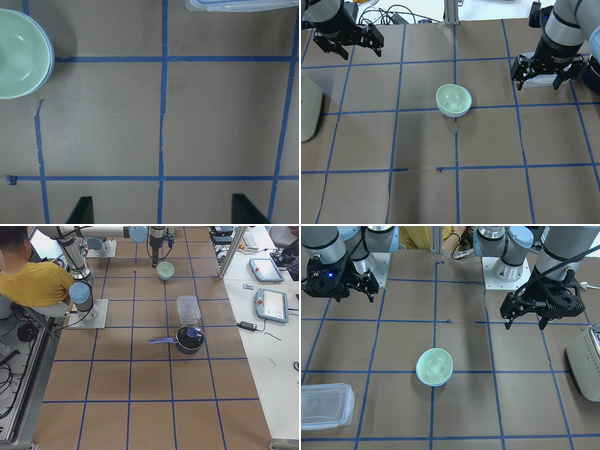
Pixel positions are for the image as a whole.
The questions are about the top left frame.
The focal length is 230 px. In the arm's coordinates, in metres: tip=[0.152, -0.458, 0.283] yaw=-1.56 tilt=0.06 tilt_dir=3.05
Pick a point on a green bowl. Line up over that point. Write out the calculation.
Green bowl: at (13, 53)
Spot straight below the gripper: (151, 122)
Gap right in the picture ≈ -0.244 m
Gap up in the picture ≈ 0.136 m
Picture right, in the arm's axes = (cos(yaw), sin(yaw)) = (cos(-1.56), sin(-1.56)) = (0.011, -1.000)
Picture up, in the arm's axes = (-sin(yaw), cos(yaw)) = (1.000, 0.011)
Move = gap right * picture right + gap up * picture up = -0.244 * (0.011, -1.000) + 0.136 * (1.000, 0.011) = (0.133, 0.245) m
New position = tip + move = (0.152, -0.458) + (0.133, 0.245) = (0.285, -0.213) m
Distance to move = sqrt(0.133^2 + 0.245^2) = 0.279 m
Lined up before the move (within 0.02 m)? 0.279 >= 0.02, so no
